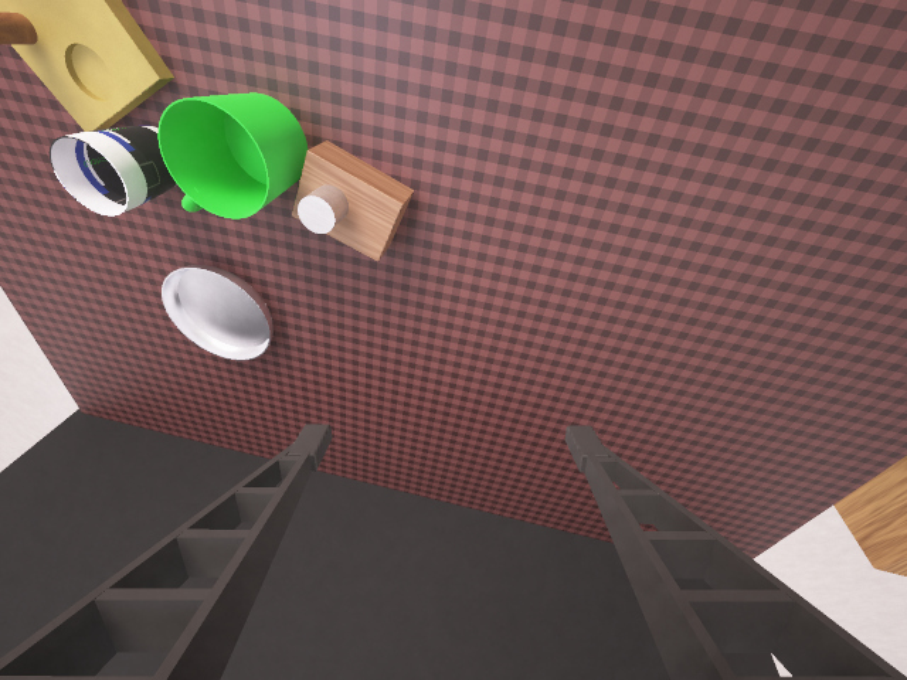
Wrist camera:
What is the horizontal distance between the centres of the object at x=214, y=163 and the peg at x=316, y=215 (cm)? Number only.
7.3
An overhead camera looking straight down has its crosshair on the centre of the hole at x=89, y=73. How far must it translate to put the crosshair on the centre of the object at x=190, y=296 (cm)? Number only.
22.2
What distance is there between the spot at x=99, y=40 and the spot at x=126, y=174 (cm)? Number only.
9.7
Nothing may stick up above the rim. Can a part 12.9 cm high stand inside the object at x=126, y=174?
no
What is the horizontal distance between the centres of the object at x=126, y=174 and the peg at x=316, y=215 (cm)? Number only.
17.3
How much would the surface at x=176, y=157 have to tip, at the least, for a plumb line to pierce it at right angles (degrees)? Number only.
88
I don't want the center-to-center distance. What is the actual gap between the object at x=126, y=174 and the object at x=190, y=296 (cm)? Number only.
7.2
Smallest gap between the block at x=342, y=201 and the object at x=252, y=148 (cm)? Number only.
0.8
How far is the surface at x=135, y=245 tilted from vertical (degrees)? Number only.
90
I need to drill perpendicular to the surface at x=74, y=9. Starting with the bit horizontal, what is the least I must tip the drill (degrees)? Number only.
90
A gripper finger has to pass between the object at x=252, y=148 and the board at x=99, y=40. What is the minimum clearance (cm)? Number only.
4.2
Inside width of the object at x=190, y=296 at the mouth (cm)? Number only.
11.8
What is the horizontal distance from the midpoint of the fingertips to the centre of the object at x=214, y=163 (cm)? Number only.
20.2
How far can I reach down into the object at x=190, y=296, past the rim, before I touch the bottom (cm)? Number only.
1.5
